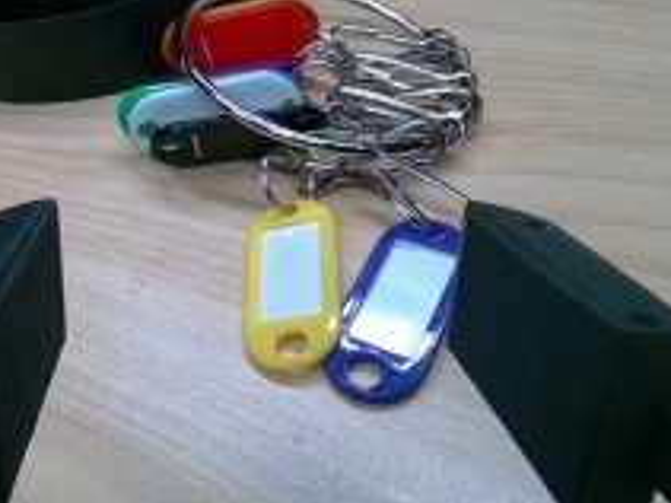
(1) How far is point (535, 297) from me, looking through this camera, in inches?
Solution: 3.4
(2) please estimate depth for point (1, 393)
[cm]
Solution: 6.9
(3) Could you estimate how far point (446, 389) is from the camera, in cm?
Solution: 14.5
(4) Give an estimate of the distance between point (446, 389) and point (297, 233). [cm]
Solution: 4.9
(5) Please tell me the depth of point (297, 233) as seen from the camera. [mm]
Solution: 165
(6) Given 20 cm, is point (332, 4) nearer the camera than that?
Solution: No.
